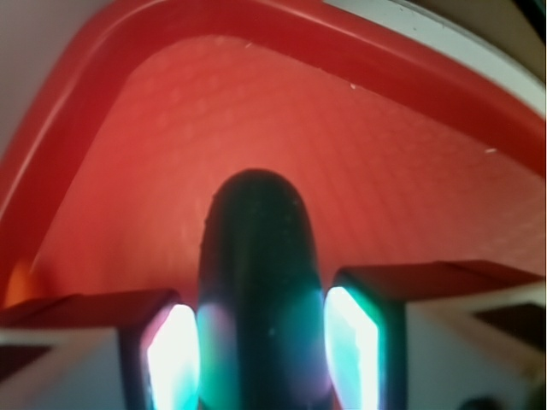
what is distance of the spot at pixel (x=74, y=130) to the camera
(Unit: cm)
Around 10.0 centimetres
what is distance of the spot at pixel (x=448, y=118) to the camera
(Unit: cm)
Around 11.2 centimetres
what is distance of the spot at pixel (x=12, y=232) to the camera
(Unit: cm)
Around 9.1 centimetres
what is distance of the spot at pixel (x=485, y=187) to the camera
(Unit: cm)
Around 11.2 centimetres
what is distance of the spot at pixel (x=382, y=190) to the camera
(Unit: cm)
Around 10.9 centimetres
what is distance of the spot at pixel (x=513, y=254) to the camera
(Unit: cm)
Around 10.9 centimetres
